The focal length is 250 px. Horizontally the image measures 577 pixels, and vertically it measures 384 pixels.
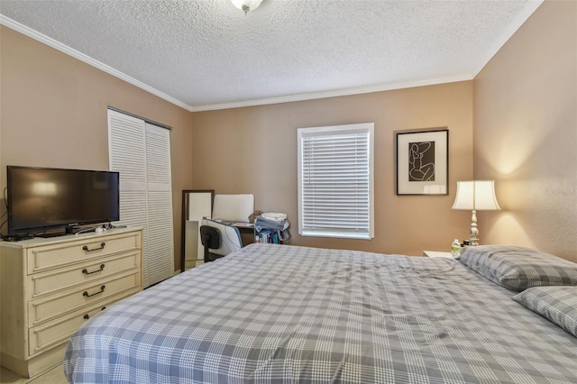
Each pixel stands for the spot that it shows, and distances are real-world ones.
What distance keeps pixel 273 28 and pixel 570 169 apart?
7.33 feet

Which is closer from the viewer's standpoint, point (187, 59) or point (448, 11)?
point (448, 11)

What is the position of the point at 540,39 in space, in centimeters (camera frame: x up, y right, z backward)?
(107, 176, -173)

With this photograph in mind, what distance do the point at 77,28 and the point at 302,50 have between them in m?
1.89

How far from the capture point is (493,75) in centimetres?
240

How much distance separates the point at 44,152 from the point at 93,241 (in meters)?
0.90

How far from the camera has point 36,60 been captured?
2135 millimetres

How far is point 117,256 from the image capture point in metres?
2.30

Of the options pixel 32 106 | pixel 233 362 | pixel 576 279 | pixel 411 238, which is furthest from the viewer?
pixel 411 238

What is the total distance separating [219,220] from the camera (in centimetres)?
377

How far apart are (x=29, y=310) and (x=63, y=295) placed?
203 mm

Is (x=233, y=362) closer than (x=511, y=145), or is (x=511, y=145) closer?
(x=233, y=362)

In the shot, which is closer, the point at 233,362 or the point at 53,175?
the point at 233,362

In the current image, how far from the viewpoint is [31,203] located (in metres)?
1.90

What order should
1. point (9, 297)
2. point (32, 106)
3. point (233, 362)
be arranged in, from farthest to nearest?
point (32, 106) > point (9, 297) > point (233, 362)

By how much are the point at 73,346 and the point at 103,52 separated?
2571 millimetres

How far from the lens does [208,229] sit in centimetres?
303

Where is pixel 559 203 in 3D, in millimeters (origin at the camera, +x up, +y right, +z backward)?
(-71, 1711, -1567)

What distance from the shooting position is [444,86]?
296cm

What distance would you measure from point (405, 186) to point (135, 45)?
10.6ft

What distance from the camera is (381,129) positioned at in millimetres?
3178

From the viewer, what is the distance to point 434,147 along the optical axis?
299cm

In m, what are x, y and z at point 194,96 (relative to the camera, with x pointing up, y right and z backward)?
(1.35, -1.34, -3.53)
